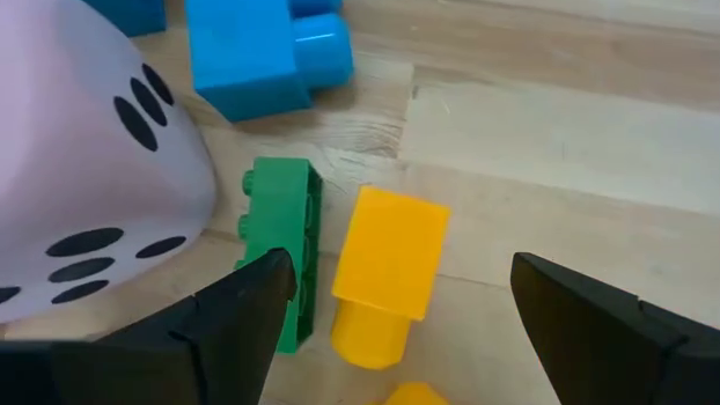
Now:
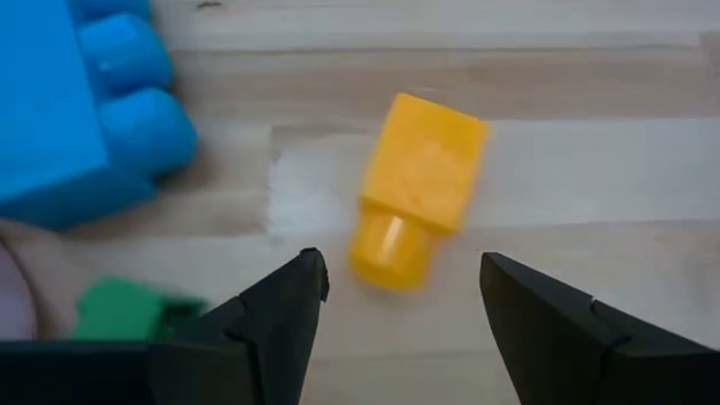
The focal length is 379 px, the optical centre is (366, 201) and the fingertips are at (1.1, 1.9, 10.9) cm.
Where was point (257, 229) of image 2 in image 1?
[389, 153]
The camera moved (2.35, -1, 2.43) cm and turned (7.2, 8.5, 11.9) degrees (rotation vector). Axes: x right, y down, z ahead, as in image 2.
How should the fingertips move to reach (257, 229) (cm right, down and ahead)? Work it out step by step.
Same point in image 1: (389, 153)
Lens distortion: small
Corrected for the turn = (389, 153) rotated by (-7.2, -8.5, -11.9) degrees = (328, 203)
Parallax in x = 328 − 257 = 71 px
Pixels from centre = 328 − 366 = -38 px
Depth = (focal length × move right − pixels from centre × move ahead) / parallax = (379 × 2.35 − (-38) × 2.43) / 71 = (890.65 − (-92.34)) / 71 = 982.99 / 71 = 13.8 cm
Right of the camera = (x − centre x) × depth / focal length = (257 − 366) × 13.8 / 379 = -4.0 cm
Down from the camera = (y − centre y) × depth / focal length = (229 − 201) × 13.8 / 379 = 1.0 cm
Offset = (right, down, depth) − fingertips = (-4.0, 1.0, 13.8) − (1.1, 1.9, 10.9) = (-5.1, -0.9, 2.9) cm
Between the fingers? no
